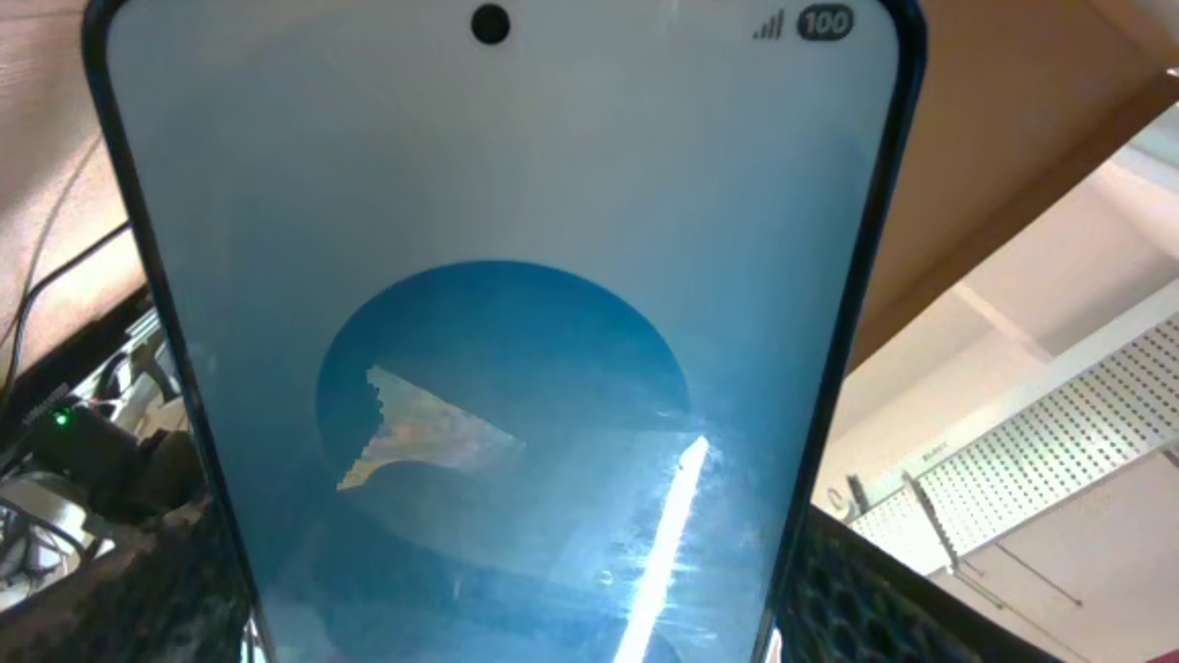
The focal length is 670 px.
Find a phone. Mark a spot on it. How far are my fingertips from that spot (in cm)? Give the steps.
Where the fingertips would meet: pixel (521, 531), depth ≈ 9.5 cm
Phone: pixel (506, 176), depth ≈ 6.7 cm
Ahead = object depth - fingertip depth = 6.7 - 9.5 = -2.8 cm
Right of the fingertips ≈ -0.1 cm
Down from the fingertips ≈ -4.6 cm
Total distance = √(ahead² + right² + down²) = √((-2.8)² + (-0.1)² + (-4.6)²) = 5.4 cm
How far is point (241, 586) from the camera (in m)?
0.09
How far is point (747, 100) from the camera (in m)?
0.06
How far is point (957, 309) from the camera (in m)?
2.30
